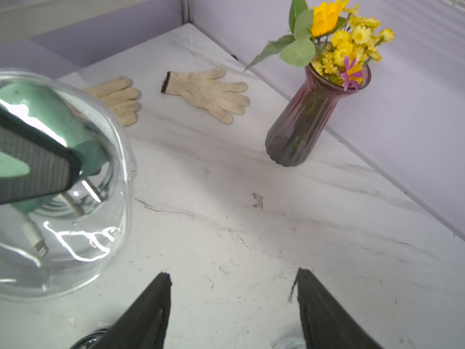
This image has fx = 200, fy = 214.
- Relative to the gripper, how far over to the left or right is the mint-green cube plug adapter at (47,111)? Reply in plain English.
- 0.08 m to the left.
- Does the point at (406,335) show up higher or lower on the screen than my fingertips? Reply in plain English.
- In the shot, the point at (406,335) appears lower than the fingertips.
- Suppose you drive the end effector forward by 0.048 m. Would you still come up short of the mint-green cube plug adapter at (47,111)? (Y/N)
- N
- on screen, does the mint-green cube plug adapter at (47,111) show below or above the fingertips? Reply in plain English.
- The mint-green cube plug adapter at (47,111) appears above the fingertips in the image.
